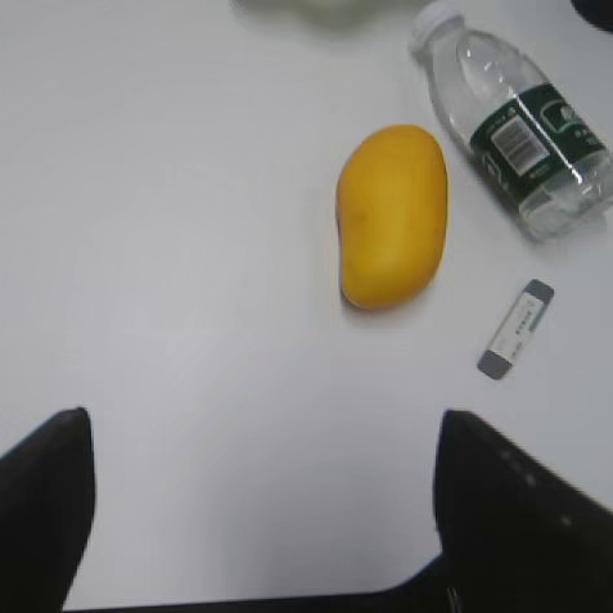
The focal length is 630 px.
Operator: If this photo were flipped top-to-bottom, on which side would the eraser appear, left or right?
1: left 2: right
Robot: 2
Operator: If the wrist camera were rolled a full turn about its viewing axis before the shot, which side of the mango would the eraser appear on, right or left?
1: left 2: right
Robot: 2
Operator: If paint floods the photo upward from the bottom, does the eraser stay clear of it longer than the mango?
1: no 2: yes
Robot: 1
